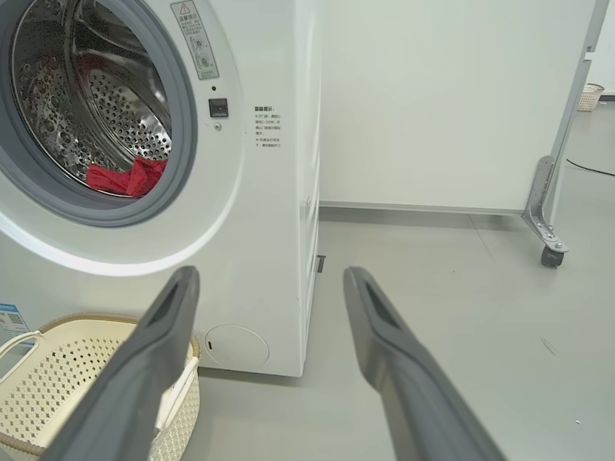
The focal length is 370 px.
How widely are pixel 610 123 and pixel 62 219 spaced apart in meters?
2.401

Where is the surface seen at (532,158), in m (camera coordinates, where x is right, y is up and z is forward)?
(0.528, 0.170, 0.954)

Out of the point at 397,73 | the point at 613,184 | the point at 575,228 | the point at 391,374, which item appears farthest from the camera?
the point at 613,184

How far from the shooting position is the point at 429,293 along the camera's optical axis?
2.757ft

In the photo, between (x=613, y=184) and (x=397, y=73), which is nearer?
(x=397, y=73)

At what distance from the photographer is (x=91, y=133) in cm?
70.6

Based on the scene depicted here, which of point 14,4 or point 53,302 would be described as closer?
point 14,4

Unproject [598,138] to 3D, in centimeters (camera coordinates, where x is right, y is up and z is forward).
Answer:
(126.7, 40.1, 178.5)

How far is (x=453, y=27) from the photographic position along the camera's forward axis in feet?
2.685

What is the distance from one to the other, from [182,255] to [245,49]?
0.270m

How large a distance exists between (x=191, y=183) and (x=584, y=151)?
1750mm

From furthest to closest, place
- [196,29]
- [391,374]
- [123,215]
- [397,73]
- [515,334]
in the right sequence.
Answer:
[397,73] → [515,334] → [123,215] → [196,29] → [391,374]

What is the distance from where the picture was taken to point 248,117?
0.385 m

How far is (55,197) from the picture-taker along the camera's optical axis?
473mm

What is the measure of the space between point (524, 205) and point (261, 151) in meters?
0.860

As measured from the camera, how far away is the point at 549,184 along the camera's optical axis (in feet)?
3.236

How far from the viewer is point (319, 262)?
0.922 meters

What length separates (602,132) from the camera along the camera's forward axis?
6.100 feet

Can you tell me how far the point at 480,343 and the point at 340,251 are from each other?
37.9cm

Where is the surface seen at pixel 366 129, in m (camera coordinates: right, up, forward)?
(0.142, 0.249, 0.949)

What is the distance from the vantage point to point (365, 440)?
1.752 feet

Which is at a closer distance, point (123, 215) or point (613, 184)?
point (123, 215)

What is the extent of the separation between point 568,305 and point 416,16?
67.1 centimetres
